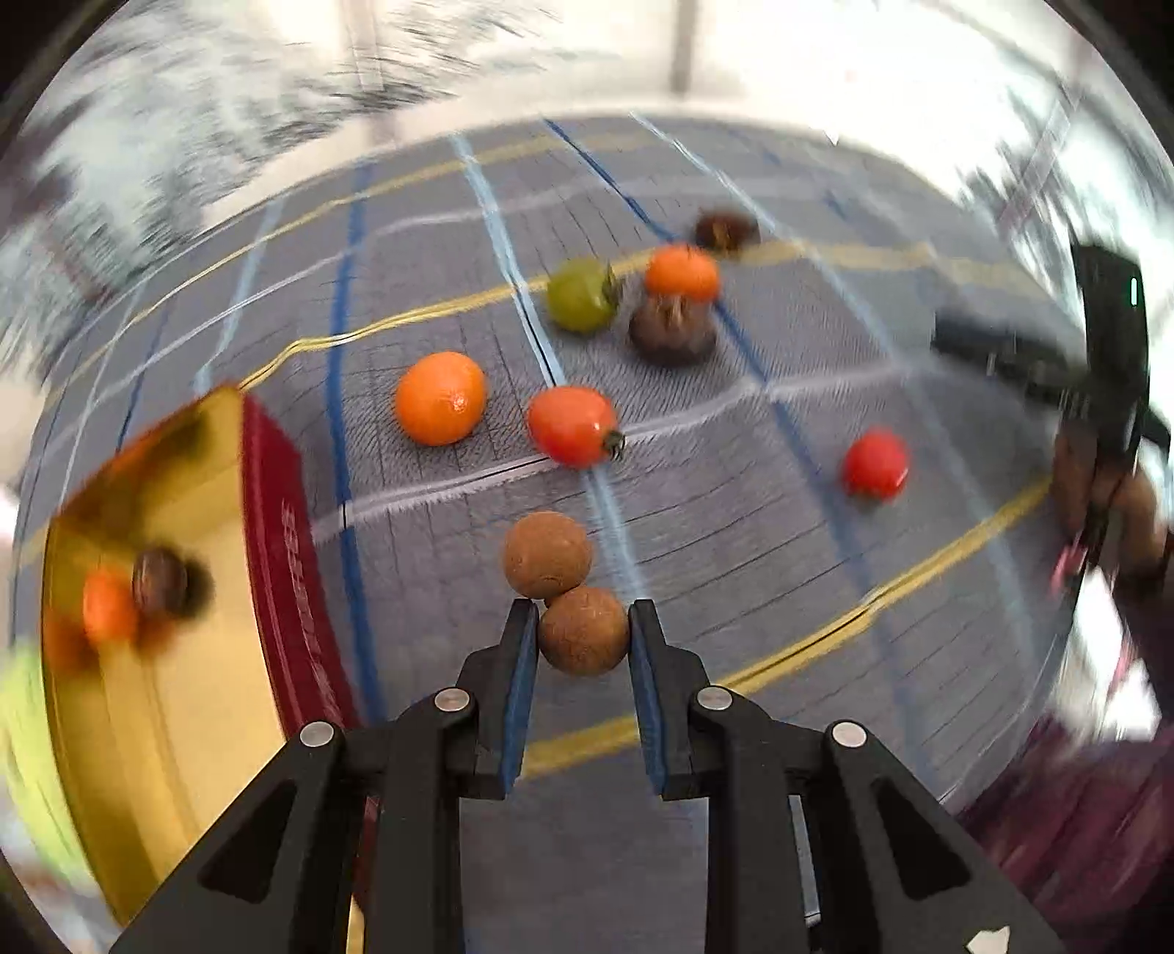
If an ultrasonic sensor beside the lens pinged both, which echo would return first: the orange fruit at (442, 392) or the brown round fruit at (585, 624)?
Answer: the brown round fruit
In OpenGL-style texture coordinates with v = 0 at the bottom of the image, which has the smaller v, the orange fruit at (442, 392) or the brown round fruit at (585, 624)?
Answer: the brown round fruit
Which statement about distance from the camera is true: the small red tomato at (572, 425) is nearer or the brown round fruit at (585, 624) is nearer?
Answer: the brown round fruit is nearer
